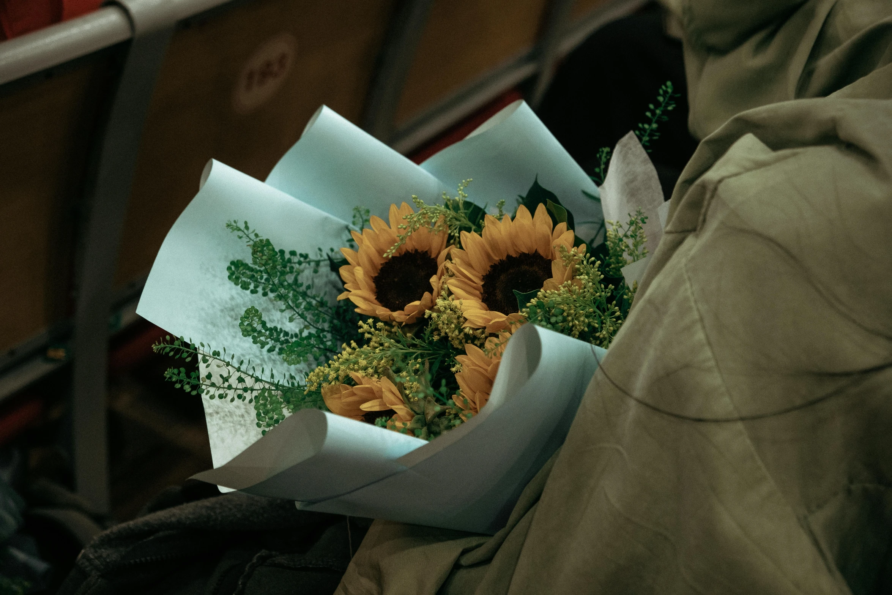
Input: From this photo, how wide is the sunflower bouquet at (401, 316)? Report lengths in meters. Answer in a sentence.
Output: For the sunflower bouquet at (401, 316), the width is 0.393m.
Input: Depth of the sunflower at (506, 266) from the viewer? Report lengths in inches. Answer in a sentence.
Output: The z-distance from the camera to the sunflower at (506, 266) is 30.4in.
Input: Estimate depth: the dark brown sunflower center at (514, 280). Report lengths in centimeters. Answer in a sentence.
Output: From where the picture was taken, the dark brown sunflower center at (514, 280) is about 76.4cm away.
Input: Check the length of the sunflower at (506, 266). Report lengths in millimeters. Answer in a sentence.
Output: From one end to the other, the sunflower at (506, 266) is roughly 105mm.
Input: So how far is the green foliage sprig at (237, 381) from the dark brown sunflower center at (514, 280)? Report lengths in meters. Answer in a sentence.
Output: The dark brown sunflower center at (514, 280) lies at a distance from the green foliage sprig at (237, 381) of about 0.228m.
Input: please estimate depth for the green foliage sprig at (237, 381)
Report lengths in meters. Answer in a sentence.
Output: From the lens, the green foliage sprig at (237, 381) is about 0.759m away.
